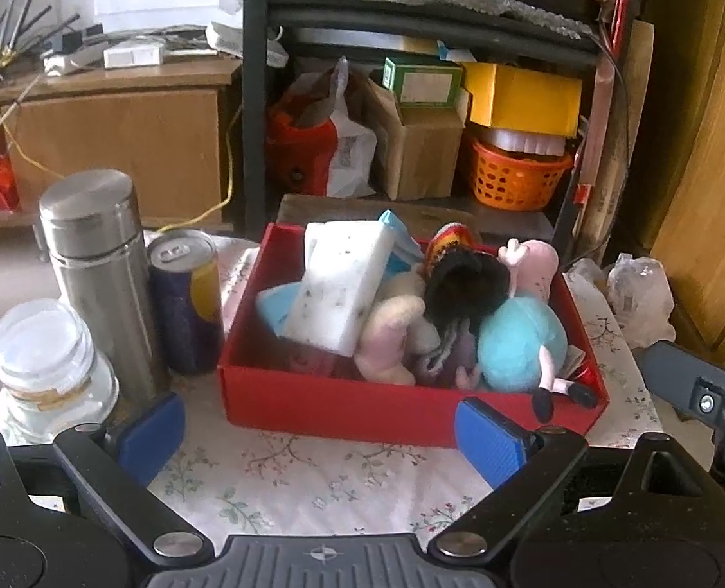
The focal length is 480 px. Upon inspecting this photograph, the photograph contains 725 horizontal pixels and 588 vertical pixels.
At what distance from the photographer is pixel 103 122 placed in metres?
0.677

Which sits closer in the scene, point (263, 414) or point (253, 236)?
point (263, 414)

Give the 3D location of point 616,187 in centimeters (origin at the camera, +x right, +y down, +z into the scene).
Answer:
(46.7, -19.2, 77.7)

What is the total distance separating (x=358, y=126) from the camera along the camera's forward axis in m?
0.800

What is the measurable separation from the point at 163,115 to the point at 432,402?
2.048 feet

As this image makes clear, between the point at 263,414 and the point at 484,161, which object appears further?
the point at 484,161

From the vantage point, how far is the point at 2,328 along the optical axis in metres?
0.223

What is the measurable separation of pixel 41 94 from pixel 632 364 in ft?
3.097

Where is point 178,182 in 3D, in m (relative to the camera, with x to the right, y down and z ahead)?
(-0.309, -0.190, 0.758)

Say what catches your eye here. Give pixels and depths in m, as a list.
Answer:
- red box (389, 411): 0.333 m
- steel flask (103, 277): 0.265 m
- cream plush (392, 330): 0.334 m
- drink can (185, 300): 0.333 m
- dark woolly doll (465, 277): 0.358 m
- white sponge (340, 285): 0.342 m

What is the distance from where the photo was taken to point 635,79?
65.1cm

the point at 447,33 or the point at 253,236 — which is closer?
the point at 447,33

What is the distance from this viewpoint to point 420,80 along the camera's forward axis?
0.801 m

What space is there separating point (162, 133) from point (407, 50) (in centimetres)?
59.5

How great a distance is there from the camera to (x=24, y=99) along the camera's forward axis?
0.626 m

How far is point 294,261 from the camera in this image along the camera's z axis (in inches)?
18.70

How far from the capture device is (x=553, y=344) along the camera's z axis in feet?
1.112

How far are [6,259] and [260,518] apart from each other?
959mm
